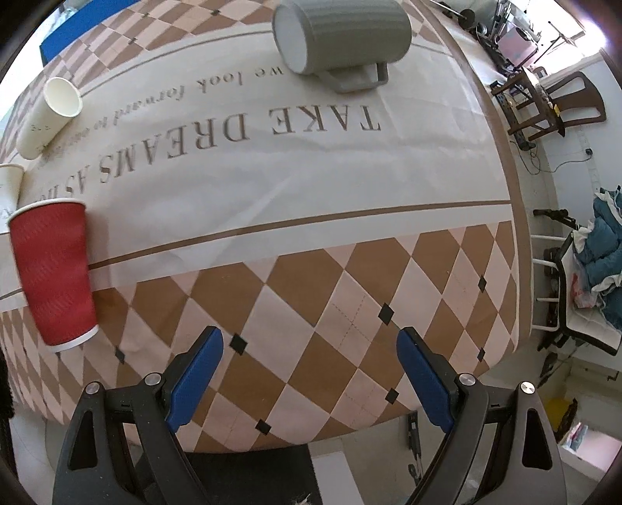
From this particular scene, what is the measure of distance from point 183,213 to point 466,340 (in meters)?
0.296

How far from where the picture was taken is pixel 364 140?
0.608 feet

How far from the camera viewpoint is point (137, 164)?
0.522 feet

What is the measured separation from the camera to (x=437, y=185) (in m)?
0.196

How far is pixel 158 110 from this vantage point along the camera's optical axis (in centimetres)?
15.9

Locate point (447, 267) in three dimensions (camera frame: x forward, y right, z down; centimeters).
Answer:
(19.9, 13.1, 0.3)

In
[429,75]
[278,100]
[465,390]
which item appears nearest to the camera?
[465,390]

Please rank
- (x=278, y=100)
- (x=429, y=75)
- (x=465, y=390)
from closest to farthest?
1. (x=465, y=390)
2. (x=278, y=100)
3. (x=429, y=75)

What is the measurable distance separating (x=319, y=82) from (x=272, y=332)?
22.8cm

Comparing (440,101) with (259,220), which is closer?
(259,220)

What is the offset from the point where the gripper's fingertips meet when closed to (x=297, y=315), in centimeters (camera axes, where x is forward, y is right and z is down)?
(5.2, -1.0, 0.3)

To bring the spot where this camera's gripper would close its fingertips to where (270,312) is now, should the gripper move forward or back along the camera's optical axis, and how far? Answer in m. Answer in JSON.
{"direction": "forward", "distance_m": 0.049}

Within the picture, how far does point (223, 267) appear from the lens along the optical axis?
17.3 centimetres

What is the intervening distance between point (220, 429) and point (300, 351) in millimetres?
115

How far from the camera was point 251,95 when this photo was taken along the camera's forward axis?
0.561 ft

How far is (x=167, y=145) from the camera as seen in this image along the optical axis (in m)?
0.163

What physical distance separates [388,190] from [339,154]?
0.051 m

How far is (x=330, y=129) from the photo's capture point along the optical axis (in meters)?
0.181

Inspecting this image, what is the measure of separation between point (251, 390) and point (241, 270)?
0.334 feet

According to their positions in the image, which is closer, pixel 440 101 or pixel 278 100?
pixel 278 100

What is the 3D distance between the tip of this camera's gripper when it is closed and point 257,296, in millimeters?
63

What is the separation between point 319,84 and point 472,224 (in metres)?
0.205

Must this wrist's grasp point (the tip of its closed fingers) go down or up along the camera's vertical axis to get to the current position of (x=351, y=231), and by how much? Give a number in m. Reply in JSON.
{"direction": "up", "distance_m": 0.062}

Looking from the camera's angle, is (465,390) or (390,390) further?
(390,390)

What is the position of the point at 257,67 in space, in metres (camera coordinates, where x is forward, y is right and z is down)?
(0.170, -0.049, -0.189)

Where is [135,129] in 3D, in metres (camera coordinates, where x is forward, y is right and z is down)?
(0.156, -0.164, -0.127)

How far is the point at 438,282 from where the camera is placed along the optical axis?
198mm
